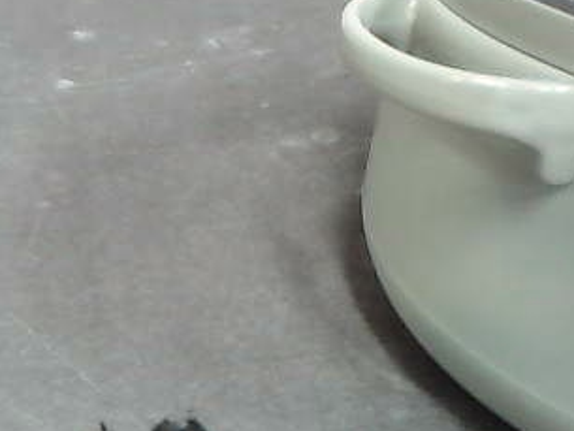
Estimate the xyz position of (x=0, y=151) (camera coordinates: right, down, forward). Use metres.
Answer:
(-0.137, -0.031, 0.401)

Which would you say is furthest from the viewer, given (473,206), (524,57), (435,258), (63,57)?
(63,57)

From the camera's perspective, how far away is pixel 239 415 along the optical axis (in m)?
0.27

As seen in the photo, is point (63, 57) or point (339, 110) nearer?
point (339, 110)

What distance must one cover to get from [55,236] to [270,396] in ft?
0.41

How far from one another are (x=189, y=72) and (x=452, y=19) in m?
0.28

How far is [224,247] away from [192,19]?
0.26 metres

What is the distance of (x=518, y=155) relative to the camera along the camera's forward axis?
0.712 ft

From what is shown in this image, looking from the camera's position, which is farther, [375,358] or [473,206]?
[375,358]

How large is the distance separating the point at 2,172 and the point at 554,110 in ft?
0.88

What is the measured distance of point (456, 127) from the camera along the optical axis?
0.24 meters

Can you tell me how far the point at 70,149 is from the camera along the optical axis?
0.41 metres

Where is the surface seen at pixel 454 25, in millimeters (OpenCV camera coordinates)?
(42, -49, 232)

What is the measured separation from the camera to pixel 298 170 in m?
0.41

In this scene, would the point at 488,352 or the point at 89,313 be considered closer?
the point at 488,352

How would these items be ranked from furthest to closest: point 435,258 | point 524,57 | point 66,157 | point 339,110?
point 339,110 > point 66,157 > point 435,258 > point 524,57

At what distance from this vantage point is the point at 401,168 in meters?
0.27

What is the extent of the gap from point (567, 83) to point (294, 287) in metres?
0.15

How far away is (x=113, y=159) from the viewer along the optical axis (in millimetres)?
403

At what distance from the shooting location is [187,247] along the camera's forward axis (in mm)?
347

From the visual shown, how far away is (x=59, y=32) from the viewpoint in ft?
1.74

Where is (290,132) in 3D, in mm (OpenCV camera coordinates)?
(2, -41, 437)

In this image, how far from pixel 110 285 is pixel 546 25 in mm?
182
